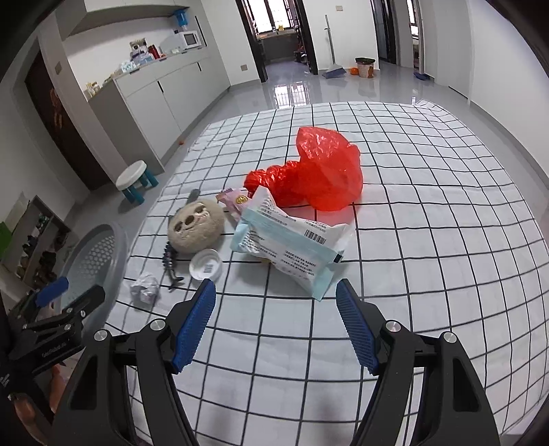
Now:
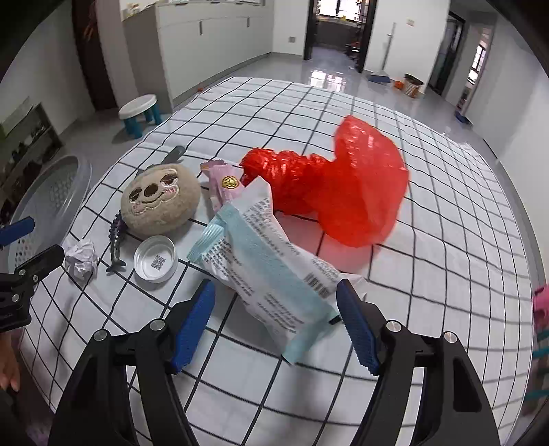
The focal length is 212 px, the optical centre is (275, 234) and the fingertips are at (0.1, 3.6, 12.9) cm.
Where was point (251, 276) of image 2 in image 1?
[272, 243]
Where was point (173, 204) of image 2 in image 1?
[208, 224]
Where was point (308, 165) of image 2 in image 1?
[287, 169]
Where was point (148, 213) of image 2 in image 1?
[192, 234]
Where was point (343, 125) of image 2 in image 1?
[299, 136]
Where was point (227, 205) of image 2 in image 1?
[245, 210]
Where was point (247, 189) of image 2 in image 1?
[254, 197]
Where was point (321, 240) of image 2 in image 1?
[315, 214]
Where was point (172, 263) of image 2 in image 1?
[218, 265]
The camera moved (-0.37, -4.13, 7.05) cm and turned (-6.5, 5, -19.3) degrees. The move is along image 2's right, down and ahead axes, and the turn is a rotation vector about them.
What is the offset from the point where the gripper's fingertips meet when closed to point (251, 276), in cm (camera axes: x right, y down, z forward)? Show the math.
Match in image 1: (272, 243)
Lens distortion: small
With the camera's turn undone = (272, 243) rotated by (6.5, -5, 19.3) degrees = (255, 215)
Shift in y = 215 - 276 = -61 px
Pixels from centre = 215 - 234 = -19 px
Depth = (focal length * move down - pixels from centre * move ahead) / shift = (212 * (-4.13) - (-19) * 7.05) / (-61) = (-875.56 - (-133.95)) / (-61) = -741.61 / (-61) = 12.2 cm
Right of the camera = (x - centre x) * depth / focal length = (251 - 275) * 12.2 / 212 = -1.4 cm
Down from the camera = (y - centre y) * depth / focal length = (276 - 234) * 12.2 / 212 = 2.4 cm
From the fingertips = (right, down, depth) - fingertips = (-1.4, 2.4, 12.2) - (0.1, 3.6, 12.9) = (-1.5, -1.2, -0.7) cm
Between the fingers? maybe
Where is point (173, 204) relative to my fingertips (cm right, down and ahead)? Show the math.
Match in image 1: (208, 224)
Lens distortion: small
With the camera's turn undone = (208, 224) rotated by (6.5, -5, 19.3) degrees = (198, 173)
Shift in y = 173 - 204 = -31 px
Pixels from centre = 173 - 234 = -61 px
Depth = (focal length * move down - pixels from centre * move ahead) / shift = (212 * (-4.13) - (-61) * 7.05) / (-31) = (-875.56 - (-430.05)) / (-31) = -445.51 / (-31) = 14.4 cm
Right of the camera ≈ -7.7 cm
Down from the camera ≈ -2.2 cm
From the fingertips = (right, down, depth) - fingertips = (-7.7, -2.2, 14.4) - (0.1, 3.6, 12.9) = (-7.8, -5.8, 1.5) cm
Between the fingers? no
